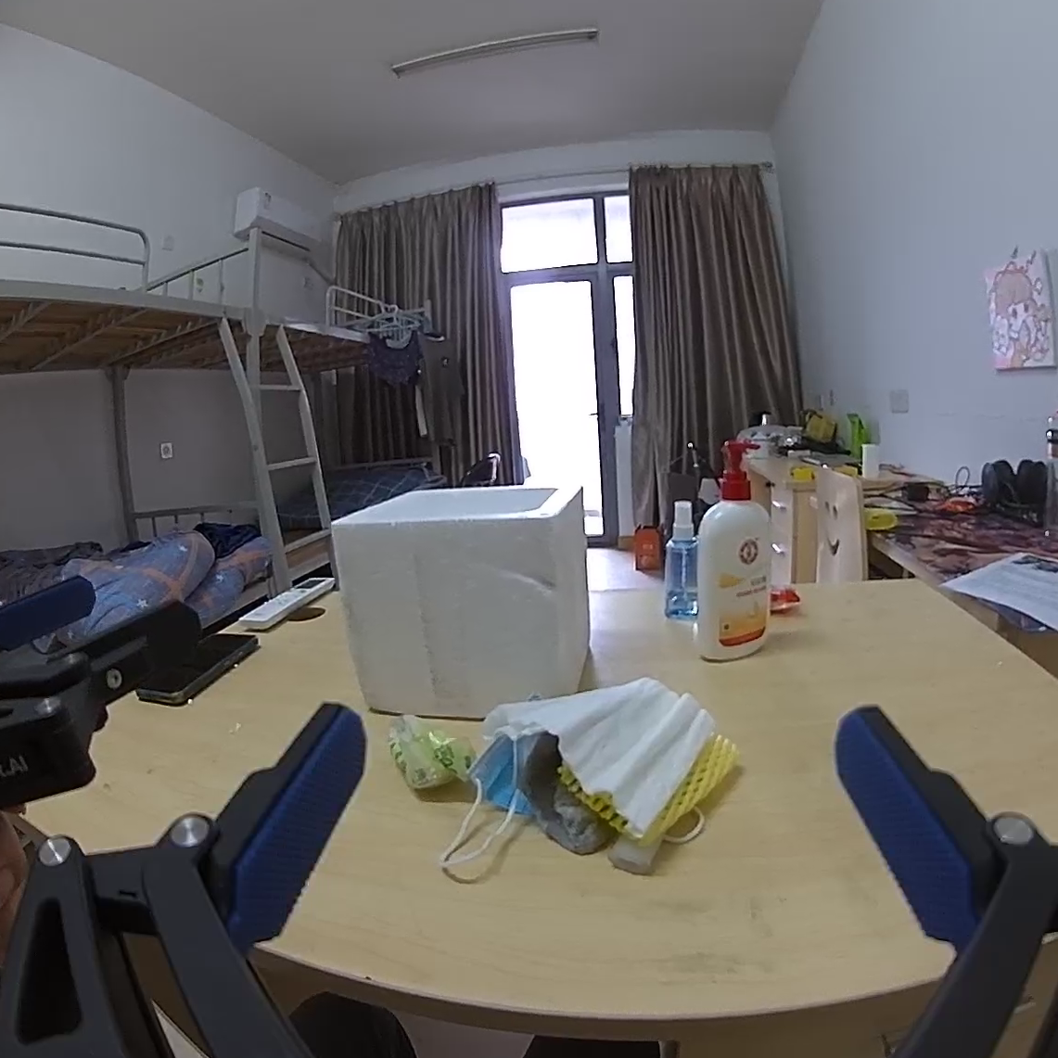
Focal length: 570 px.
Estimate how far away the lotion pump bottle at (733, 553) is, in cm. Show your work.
Real size ≈ 19.7 cm
Endpoints: (733, 659), (735, 441)
Apparent size = √((735 - 733)² + (659 - 441)²) = 218 px
Depth = focal length · real size / apparent size = 570 · 19.7 / 218 = 51.5 cm
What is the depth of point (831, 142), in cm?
218.5
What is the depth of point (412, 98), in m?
2.603
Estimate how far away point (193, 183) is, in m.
2.135
